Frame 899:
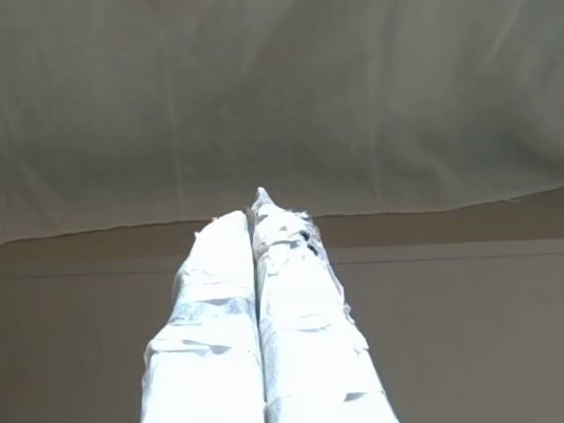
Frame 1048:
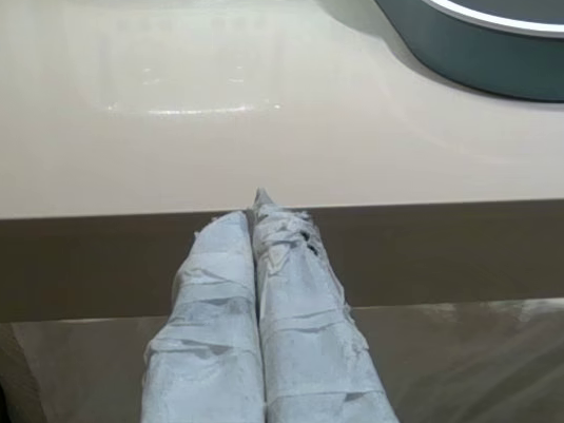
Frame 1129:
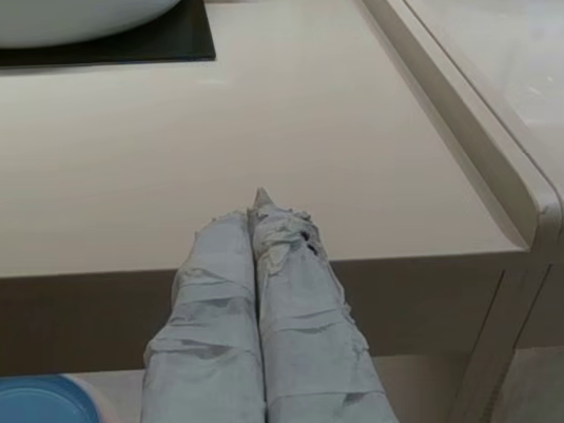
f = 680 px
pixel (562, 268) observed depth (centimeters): 43.9
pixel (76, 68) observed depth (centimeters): 57.9
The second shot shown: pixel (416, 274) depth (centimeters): 48.5
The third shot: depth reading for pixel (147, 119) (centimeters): 51.9
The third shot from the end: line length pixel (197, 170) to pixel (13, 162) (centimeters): 13.9
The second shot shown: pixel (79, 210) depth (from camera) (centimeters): 41.6
